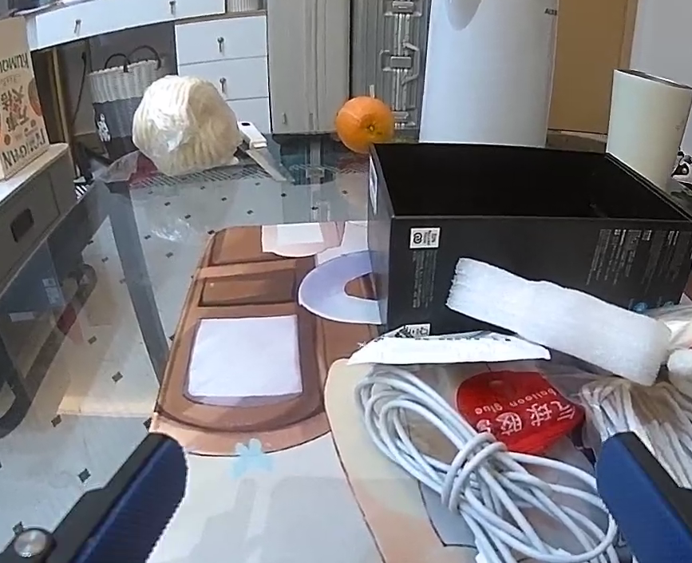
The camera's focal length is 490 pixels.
Need to know the nearer one: the spot at (587, 522) or the spot at (210, 523).
Answer:
The spot at (587, 522).
How far away from the viewer does the spot at (358, 233) sit?
Answer:
Approx. 36.0 centimetres.
how far away is the spot at (267, 164) from the camera in this shot
Answer:
Approx. 50.2 centimetres.
Is the separation between the spot at (461, 554) and the camera under 20 centimetres?
Answer:
Yes.
How far off is the spot at (301, 118) from whoever took this picture?
Answer:
Approx. 176.5 centimetres.
